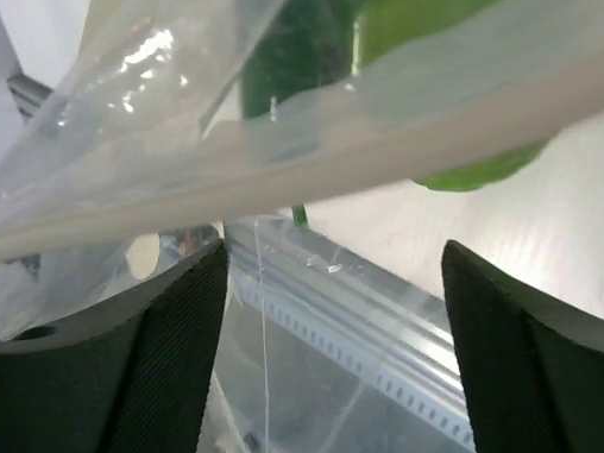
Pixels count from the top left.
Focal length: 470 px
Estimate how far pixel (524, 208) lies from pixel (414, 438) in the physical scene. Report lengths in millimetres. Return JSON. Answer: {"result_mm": 299}
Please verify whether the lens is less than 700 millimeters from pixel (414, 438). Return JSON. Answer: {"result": true}
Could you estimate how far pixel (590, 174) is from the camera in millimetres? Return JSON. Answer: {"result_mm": 211}
